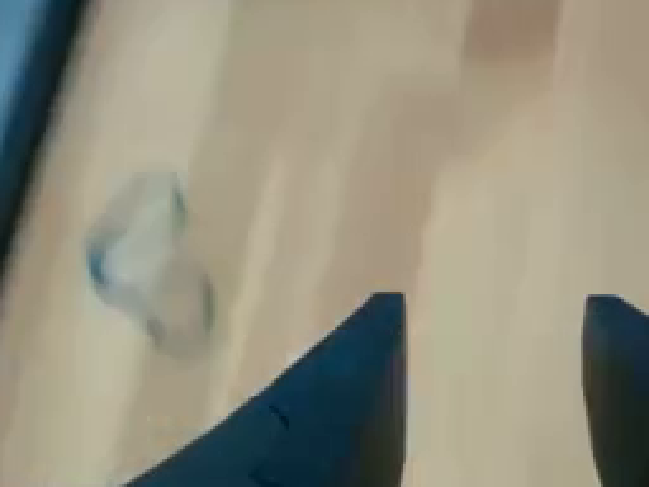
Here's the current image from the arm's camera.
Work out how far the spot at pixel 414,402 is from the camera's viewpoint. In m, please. 0.390 m
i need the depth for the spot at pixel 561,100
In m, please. 0.395 m
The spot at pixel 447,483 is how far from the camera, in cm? 37.6 cm
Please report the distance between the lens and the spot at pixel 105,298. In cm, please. 46.2 cm
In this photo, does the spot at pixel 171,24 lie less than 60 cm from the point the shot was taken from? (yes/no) Yes
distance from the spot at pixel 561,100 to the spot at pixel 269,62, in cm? 16.4 cm
